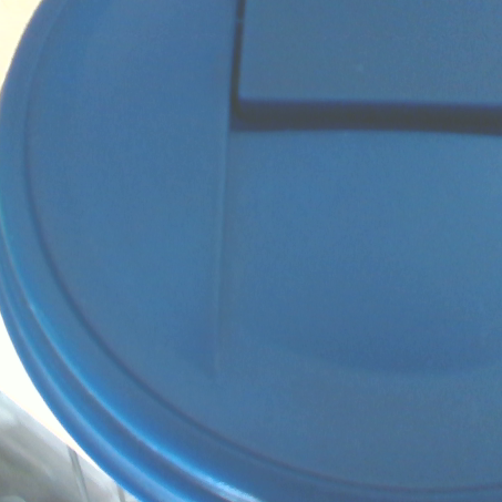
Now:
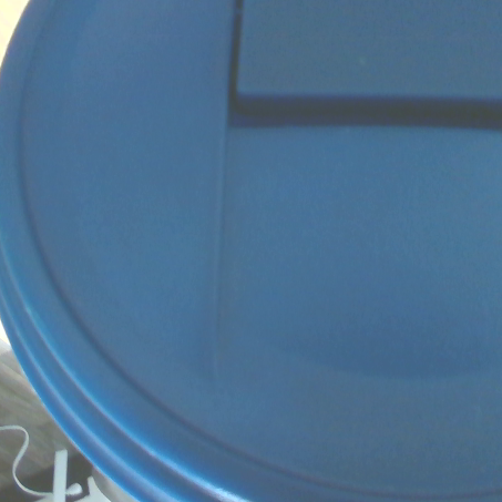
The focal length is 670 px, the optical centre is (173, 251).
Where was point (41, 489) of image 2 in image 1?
out of view
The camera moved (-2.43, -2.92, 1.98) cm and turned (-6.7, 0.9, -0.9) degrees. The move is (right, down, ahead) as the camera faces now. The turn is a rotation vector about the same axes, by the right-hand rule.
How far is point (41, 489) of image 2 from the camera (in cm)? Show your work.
Same point in image 1: out of view, so can't triangulate
Depth ≈ 203.1 cm
